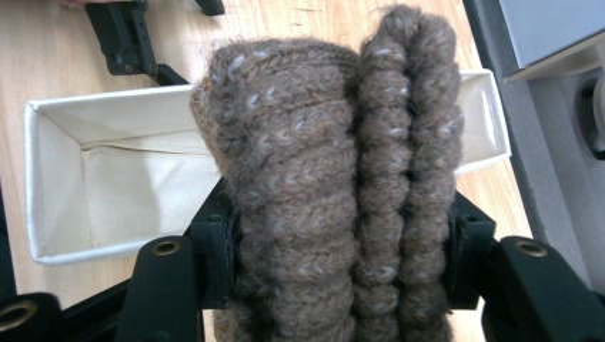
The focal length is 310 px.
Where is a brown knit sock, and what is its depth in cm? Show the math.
Position in the image: (410, 120)
Opposite edges: (360, 172), (453, 174)
Size in the image = √((453 - 360)² + (174 - 172)²) = 93 px
Physical size ≈ 2.1 cm
Depth = focal length · physical size / size in the image = 310 · 2.1 / 93 = 7.0 cm
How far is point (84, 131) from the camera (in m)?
0.237
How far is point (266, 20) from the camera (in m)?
0.362
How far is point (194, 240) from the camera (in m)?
0.073
